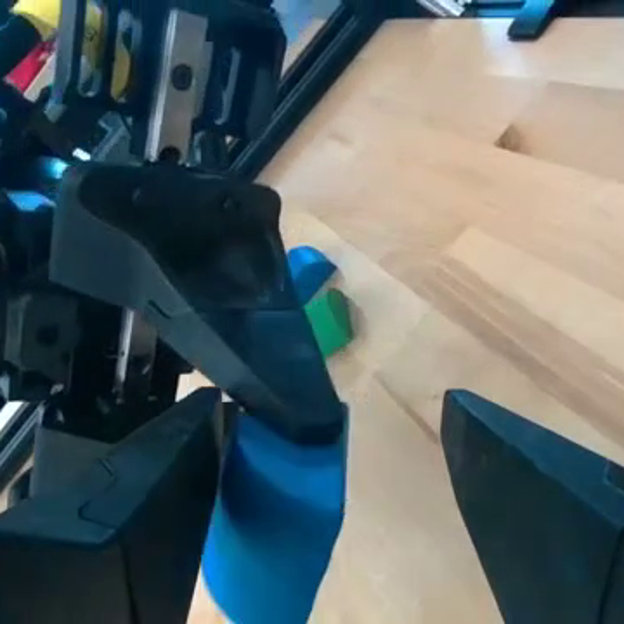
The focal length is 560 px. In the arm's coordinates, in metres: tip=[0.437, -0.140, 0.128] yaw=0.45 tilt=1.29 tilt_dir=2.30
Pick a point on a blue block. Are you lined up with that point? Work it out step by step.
Blue block: pixel (274, 529)
Where the gripper would land if it went straight down: (340, 415)
Offset right in the picture ≈ -0.010 m
Offset up in the picture ≈ -0.022 m
Picture right, in the arm's axes = (cos(yaw), sin(yaw)) = (cos(0.45), sin(0.45)) = (0.900, 0.435)
Picture up, in the arm's axes = (-sin(yaw), cos(yaw)) = (-0.435, 0.900)
Move = offset right * picture right + offset up * picture up = -0.010 * (0.900, 0.435) + (-0.022) * (-0.435, 0.900) = (0.001, -0.024) m
New position = tip + move = (0.437, -0.140) + (0.001, -0.024) = (0.438, -0.164) m
Length of the move = sqrt(0.001^2 + (-0.024)^2) = 0.024 m
Lined up (within 0.02 m)? 0.024 >= 0.02, so no
